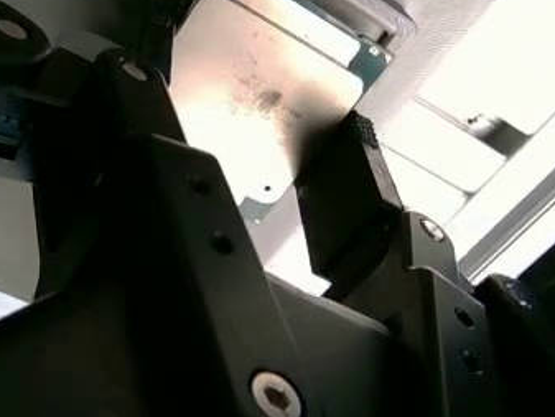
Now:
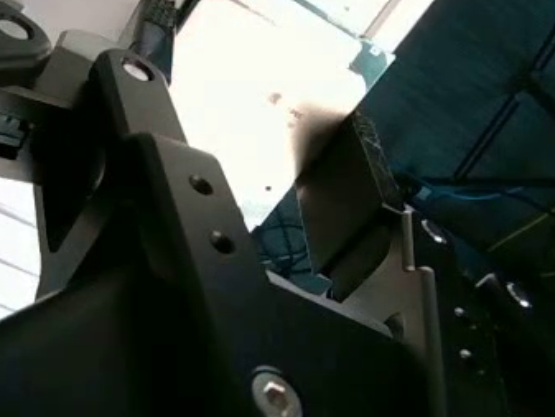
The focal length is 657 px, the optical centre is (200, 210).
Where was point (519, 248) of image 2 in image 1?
[551, 300]
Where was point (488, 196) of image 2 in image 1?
hidden
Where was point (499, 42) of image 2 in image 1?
hidden
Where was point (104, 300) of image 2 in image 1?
on the gripper
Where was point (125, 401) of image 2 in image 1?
on the gripper
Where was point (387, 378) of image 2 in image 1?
on the gripper
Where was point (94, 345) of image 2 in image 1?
on the gripper
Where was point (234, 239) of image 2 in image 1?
on the gripper
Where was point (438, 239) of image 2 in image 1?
on the gripper
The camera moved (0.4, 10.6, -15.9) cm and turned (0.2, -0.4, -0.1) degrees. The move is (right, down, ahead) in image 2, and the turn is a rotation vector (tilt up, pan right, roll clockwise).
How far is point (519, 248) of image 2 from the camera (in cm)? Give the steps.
Match in image 1: (551, 300)
Lens distortion: small
With the camera's turn undone = (551, 300) rotated by (-0.2, 0.4, 0.1) degrees = (557, 303)
Parallax in y = 303 - 248 = 55 px
Pixels from centre = 303 - 210 = 93 px
Depth = (focal length · move down - pixels from centre · move ahead) / parallax = (657 · 10.6 - 93 · (-15.9)) / 55 = (6964.2 - (-1478.7)) / 55 = 8442.9 / 55 = 153.5 cm
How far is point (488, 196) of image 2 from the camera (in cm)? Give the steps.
Match in image 1: hidden, so can't triangulate
Estimated depth ≈ 141.3 cm
